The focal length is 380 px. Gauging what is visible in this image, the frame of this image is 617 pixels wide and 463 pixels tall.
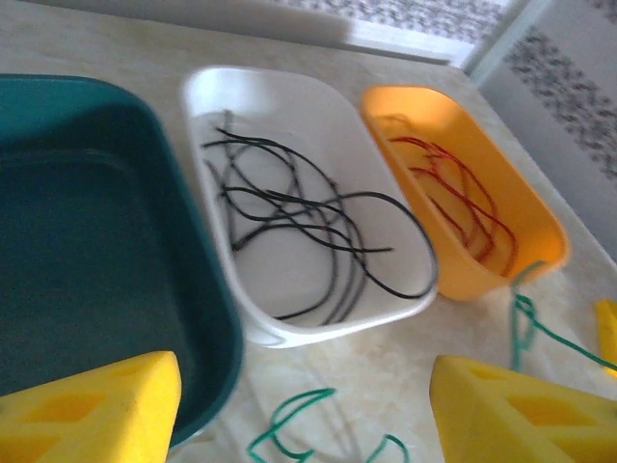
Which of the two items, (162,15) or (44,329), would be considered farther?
(162,15)

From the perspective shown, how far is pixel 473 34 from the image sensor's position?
0.66m

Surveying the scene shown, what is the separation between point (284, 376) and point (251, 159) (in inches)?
7.85

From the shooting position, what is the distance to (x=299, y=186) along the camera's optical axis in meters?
0.36

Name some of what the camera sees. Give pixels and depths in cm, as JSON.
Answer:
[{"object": "orange plastic tray", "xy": [539, 226], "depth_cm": 39.9}, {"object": "white plastic tray", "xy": [207, 87], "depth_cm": 32.2}]

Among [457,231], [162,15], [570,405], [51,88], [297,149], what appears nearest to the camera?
[570,405]

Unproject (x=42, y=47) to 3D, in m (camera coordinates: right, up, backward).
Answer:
(-0.241, 0.174, -0.349)

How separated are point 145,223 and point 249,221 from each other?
3.24 inches

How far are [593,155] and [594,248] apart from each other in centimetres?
16.6

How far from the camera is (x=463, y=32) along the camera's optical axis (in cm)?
65.1

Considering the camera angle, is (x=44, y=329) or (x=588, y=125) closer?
(x=44, y=329)

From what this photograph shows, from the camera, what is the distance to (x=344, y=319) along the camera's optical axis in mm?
301

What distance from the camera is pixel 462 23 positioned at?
633mm

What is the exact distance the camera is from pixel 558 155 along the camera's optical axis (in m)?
0.62

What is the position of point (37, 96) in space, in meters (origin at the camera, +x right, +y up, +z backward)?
(-0.177, 0.092, -0.250)

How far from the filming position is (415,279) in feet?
0.94

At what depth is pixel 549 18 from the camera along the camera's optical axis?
61.5 cm
